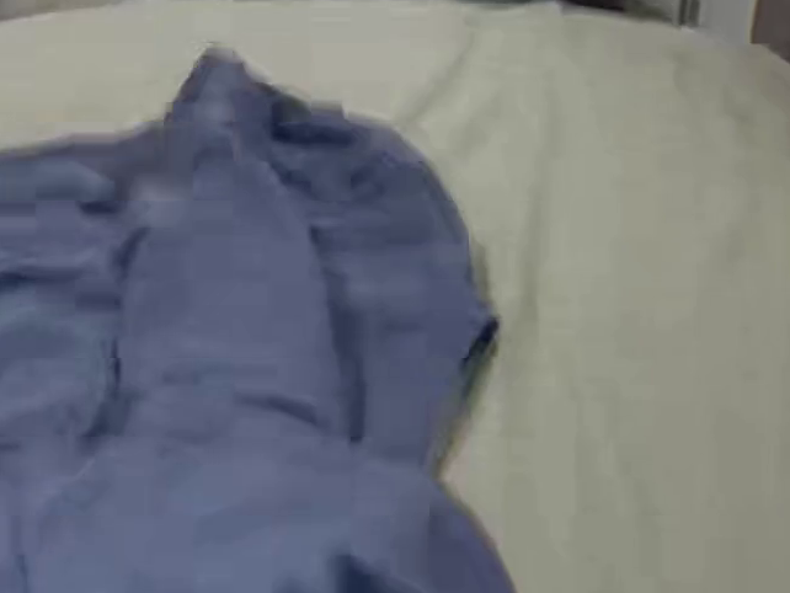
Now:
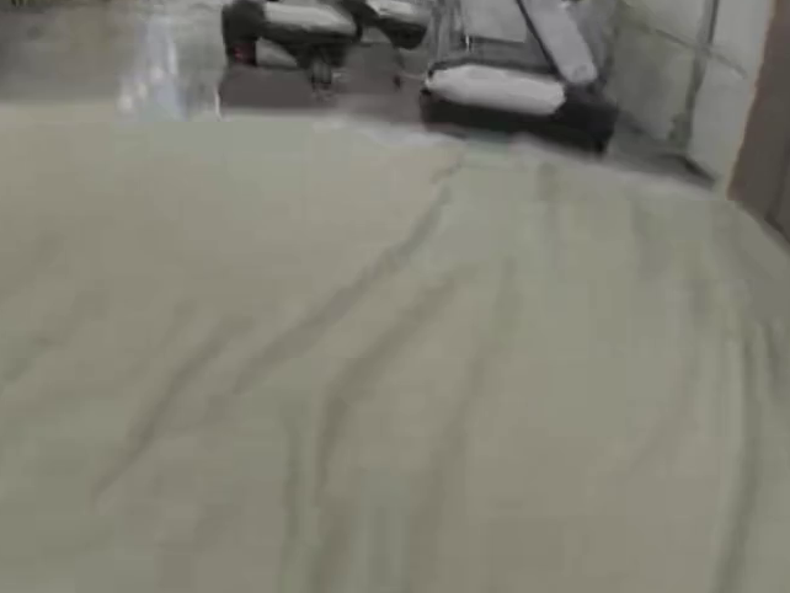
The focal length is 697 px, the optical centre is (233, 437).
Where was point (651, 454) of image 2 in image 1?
[732, 261]
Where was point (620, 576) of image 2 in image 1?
[729, 373]
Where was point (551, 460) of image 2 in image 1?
[633, 268]
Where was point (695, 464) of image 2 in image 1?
[777, 269]
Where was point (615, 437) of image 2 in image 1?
[692, 246]
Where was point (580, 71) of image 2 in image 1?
out of view
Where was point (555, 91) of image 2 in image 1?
out of view
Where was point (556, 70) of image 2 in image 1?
out of view
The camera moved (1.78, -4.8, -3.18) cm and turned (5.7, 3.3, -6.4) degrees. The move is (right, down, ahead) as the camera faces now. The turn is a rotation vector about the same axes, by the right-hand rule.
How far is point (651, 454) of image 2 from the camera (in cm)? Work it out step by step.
Same point in image 1: (732, 261)
Lens distortion: too large to triangulate
Estimated depth ≈ 39.3 cm
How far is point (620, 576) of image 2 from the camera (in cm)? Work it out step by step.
Same point in image 1: (729, 373)
Lens distortion: too large to triangulate
Estimated depth ≈ 31.8 cm
